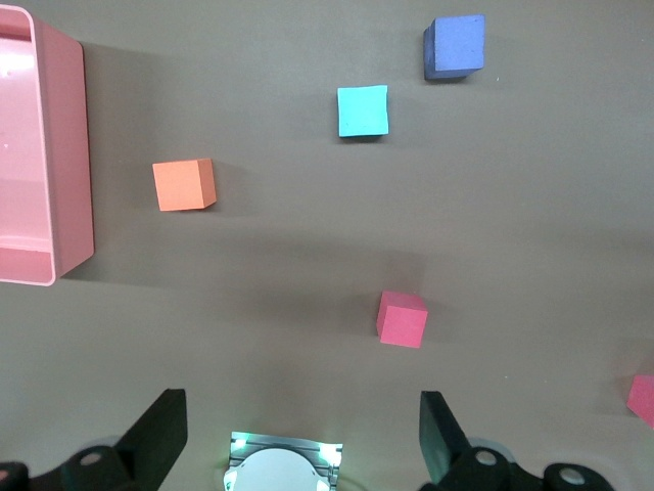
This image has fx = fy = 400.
What translation, sideways and vertical only, points the jaws at the block at (185,183)? No need to be exact.
Answer:
left by 7 inches and up by 5 inches
Along the approach direction, how far must the gripper still advance to reach the light sky-blue foam cube at (362,104)? No need to be exact.
Answer:
~14 inches
In the wrist-mounted camera's picture, how far above or below the tool's aim does the light sky-blue foam cube at (362,104) appear? No need to be exact.
Answer:
up by 8 inches
In which direction and by how much should the end effector translate sideways to align with the light sky-blue foam cube at (362,104)? No need to be exact.
Answer:
right by 2 inches
Please report the distance between the lens and the block at (185,183). No need to be exact.
Answer:
~20 inches
